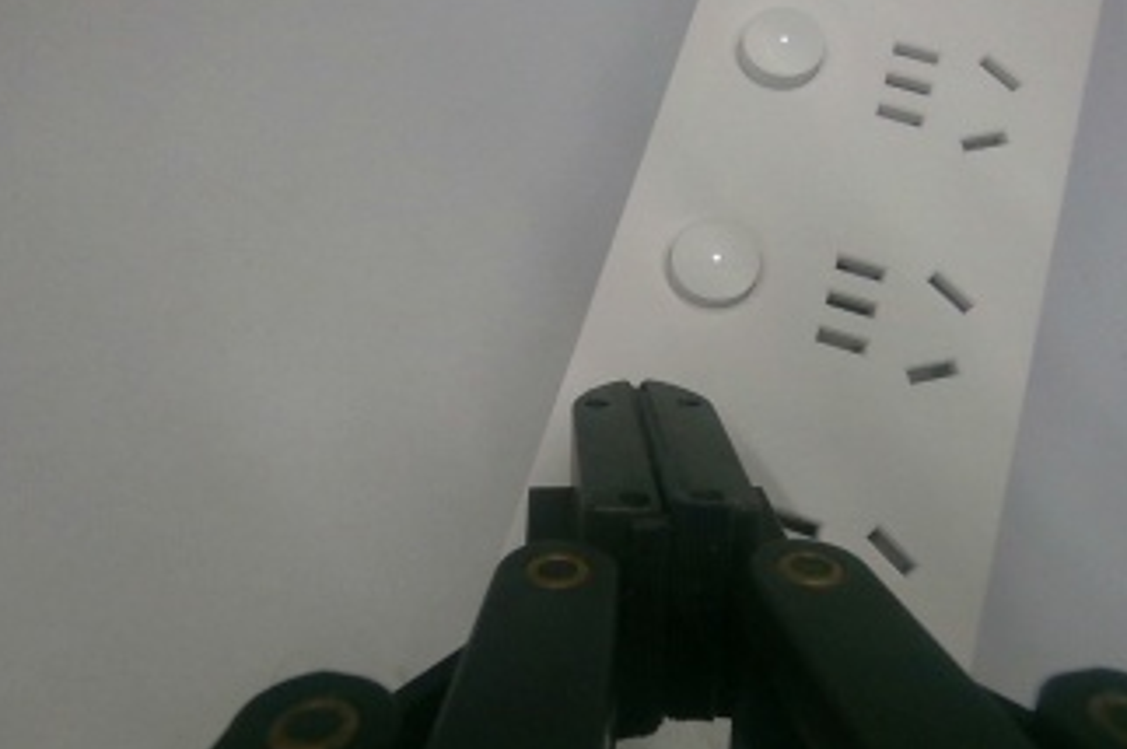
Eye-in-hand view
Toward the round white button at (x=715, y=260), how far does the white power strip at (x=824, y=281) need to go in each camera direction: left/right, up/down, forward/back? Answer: 1.7 cm to the left, 0.3 cm up, 0.0 cm back
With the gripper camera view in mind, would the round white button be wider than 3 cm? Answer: no
